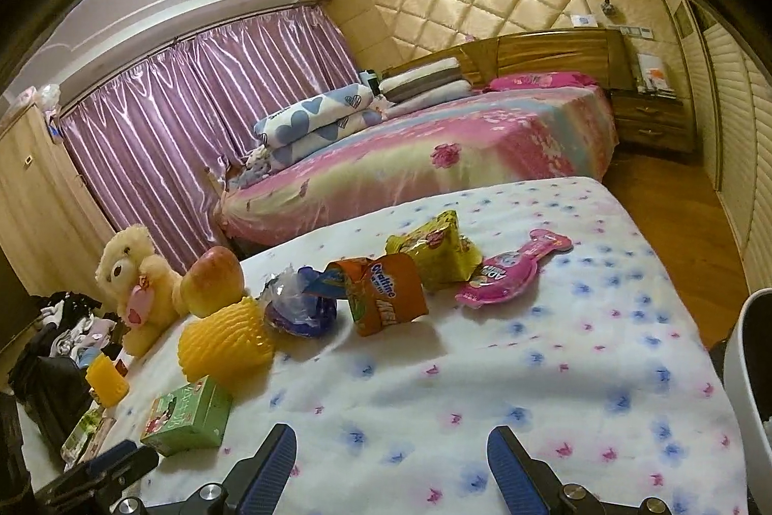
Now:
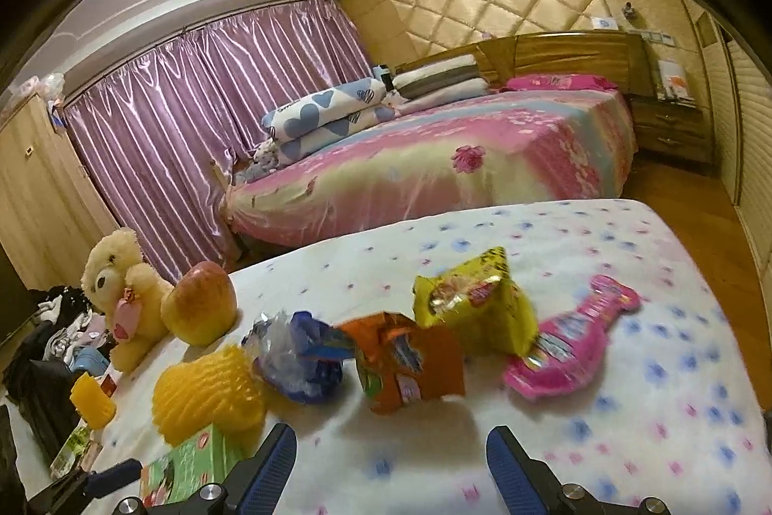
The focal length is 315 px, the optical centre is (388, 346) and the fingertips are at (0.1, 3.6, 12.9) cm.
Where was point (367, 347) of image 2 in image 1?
[353, 275]
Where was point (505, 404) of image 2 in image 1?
[459, 318]
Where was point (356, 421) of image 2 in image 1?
[346, 343]
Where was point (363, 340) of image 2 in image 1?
[350, 270]
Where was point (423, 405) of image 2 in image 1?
[398, 325]
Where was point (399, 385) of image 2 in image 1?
[378, 308]
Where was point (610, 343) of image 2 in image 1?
[543, 272]
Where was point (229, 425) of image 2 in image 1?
[245, 358]
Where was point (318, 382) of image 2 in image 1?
[317, 318]
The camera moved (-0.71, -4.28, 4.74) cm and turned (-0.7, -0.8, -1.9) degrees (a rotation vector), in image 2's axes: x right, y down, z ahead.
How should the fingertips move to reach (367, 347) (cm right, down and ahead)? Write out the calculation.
Same point in image 1: (353, 275)
Lens distortion: small
Corrected for the turn = (353, 275) rotated by (0.7, 0.8, 1.9) degrees = (360, 270)
Disparity in y = 270 - 347 = -77 px
Pixels from centre = 270 - 346 = -76 px
Depth = (focal length * move down - pixels from centre * move ahead) / disparity = (315 * (-4.28) - (-76) * 4.74) / (-77) = (-1348.2 - (-360.24)) / (-77) = -987.96 / (-77) = 12.8 cm
Right of the camera = (x - centre x) * depth / focal length = (367 - 388) * 12.8 / 315 = -0.9 cm
Down from the camera = (y - centre y) * depth / focal length = (347 - 346) * 12.8 / 315 = 0.0 cm
From the fingertips = (right, down, depth) - fingertips = (-0.9, 0.0, 12.8) - (0.1, 3.6, 12.9) = (-1.0, -3.6, -0.1) cm
If I closed now, would that point be between the fingertips? no
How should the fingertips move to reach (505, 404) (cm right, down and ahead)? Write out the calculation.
Same point in image 1: (459, 318)
Lens distortion: small
Corrected for the turn = (459, 318) rotated by (0.7, 0.8, 1.9) degrees = (465, 316)
Disparity in y = 316 - 404 = -88 px
Pixels from centre = 316 - 346 = -30 px
Depth = (focal length * move down - pixels from centre * move ahead) / disparity = (315 * (-4.28) - (-30) * 4.74) / (-88) = (-1348.2 - (-142.2)) / (-88) = -1206 / (-88) = 13.7 cm
Right of the camera ~ 5.5 cm
Down from the camera ~ 2.7 cm
From the fingertips = (right, down, depth) - fingertips = (5.5, 2.7, 13.7) - (0.1, 3.6, 12.9) = (5.4, -0.9, 0.8) cm
If I closed now, would that point be between the fingertips? no
